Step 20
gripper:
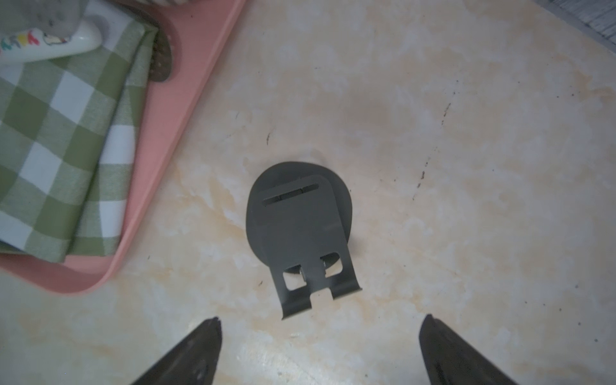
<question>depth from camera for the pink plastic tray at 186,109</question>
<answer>148 mm or so.</answer>
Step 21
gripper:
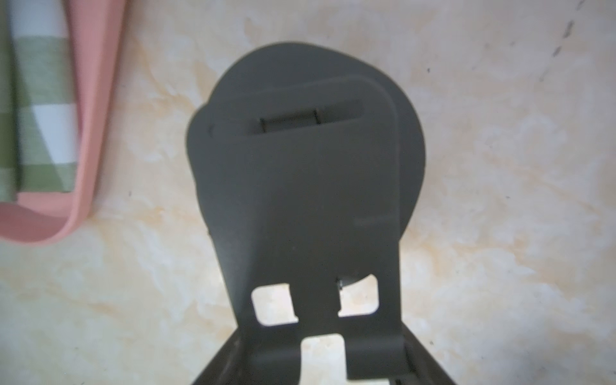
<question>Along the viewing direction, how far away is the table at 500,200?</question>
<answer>I'd say 109 mm.</answer>
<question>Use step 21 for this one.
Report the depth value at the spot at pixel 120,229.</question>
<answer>That's 119 mm.</answer>
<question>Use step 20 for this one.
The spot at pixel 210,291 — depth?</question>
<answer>I'd estimate 166 mm.</answer>
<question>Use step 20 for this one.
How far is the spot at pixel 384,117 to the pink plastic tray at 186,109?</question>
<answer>Estimated: 143 mm.</answer>
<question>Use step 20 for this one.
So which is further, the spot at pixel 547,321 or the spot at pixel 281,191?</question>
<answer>The spot at pixel 547,321, I'd say.</answer>
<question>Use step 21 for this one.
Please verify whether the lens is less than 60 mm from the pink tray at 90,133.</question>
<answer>no</answer>
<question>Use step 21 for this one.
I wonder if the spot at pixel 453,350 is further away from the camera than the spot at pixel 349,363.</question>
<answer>yes</answer>
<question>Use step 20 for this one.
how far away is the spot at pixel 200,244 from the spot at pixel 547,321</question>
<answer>I'd say 297 mm.</answer>
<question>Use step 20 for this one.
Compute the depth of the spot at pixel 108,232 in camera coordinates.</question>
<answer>It's about 154 mm away.</answer>
